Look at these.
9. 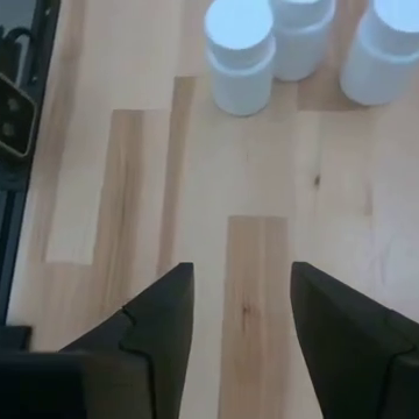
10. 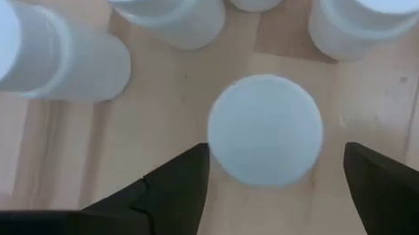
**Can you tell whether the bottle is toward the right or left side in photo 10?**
left

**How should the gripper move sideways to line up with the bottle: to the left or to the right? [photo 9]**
right

